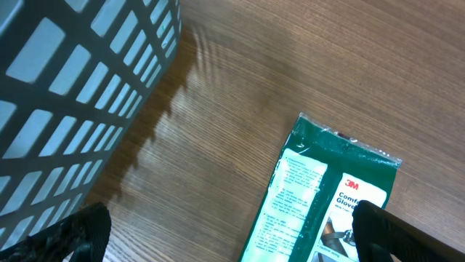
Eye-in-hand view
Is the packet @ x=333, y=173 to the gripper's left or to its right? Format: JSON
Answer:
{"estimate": "right"}
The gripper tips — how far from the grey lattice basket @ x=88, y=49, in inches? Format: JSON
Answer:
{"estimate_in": 4.3}
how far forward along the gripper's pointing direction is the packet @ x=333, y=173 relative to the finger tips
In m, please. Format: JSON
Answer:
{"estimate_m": 0.150}
